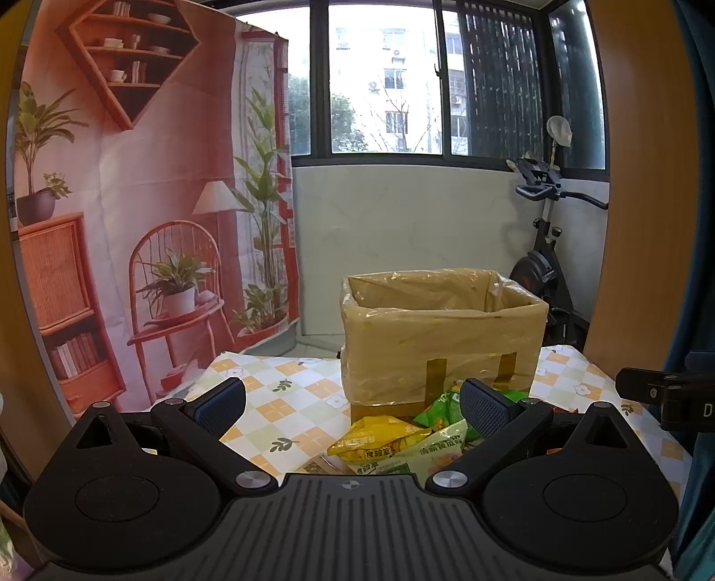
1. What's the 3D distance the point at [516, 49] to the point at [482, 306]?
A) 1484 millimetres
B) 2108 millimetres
B
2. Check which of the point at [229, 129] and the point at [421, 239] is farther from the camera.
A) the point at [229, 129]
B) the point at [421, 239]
B
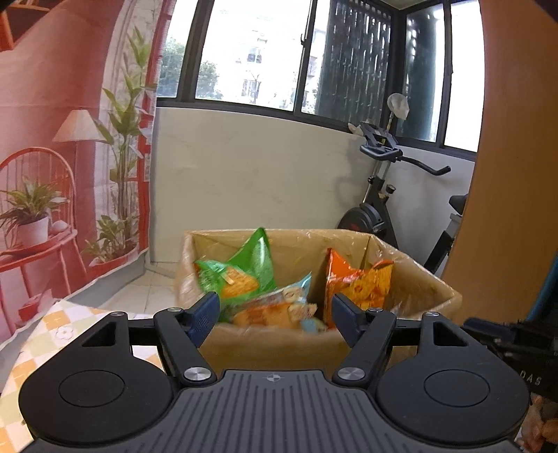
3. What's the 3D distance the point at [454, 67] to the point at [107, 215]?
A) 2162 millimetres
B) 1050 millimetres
A
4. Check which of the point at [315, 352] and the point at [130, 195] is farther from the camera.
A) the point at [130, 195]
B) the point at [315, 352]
A
